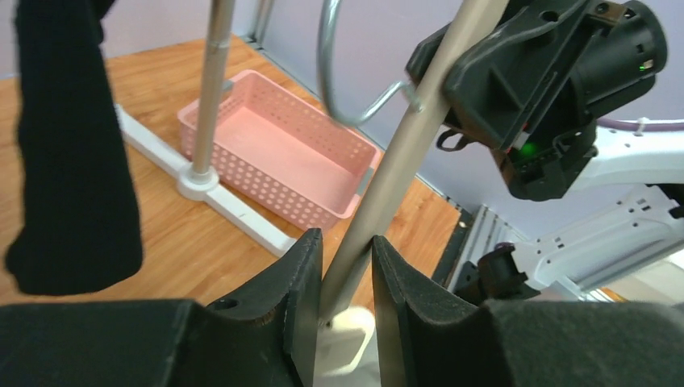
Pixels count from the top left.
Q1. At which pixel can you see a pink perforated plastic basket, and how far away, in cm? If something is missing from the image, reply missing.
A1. 274,193, 54 cm

